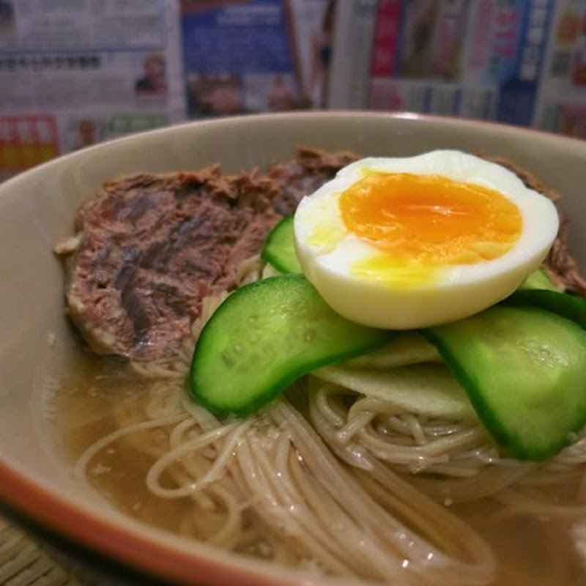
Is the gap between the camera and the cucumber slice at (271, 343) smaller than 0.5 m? yes
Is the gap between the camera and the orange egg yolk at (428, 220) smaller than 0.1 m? no
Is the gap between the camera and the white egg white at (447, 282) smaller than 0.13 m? no
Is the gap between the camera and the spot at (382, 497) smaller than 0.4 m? yes
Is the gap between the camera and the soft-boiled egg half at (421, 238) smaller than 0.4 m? yes
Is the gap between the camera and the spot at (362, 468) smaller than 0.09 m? no
